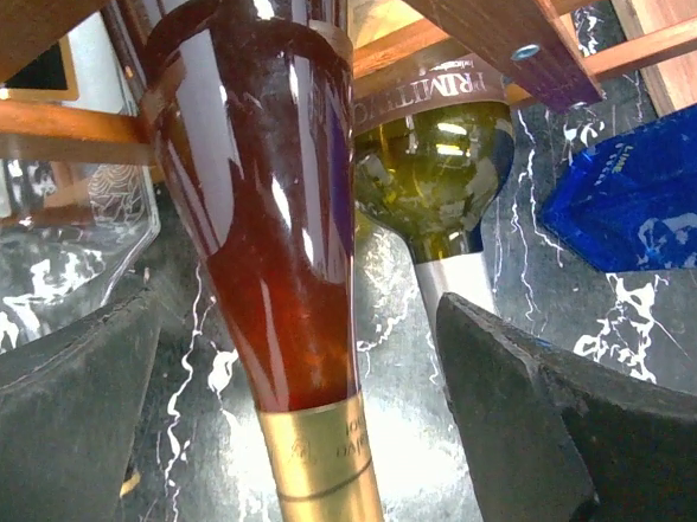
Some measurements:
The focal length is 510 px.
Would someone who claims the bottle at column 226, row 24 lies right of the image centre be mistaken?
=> yes
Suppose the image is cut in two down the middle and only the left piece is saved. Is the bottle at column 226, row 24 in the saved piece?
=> yes
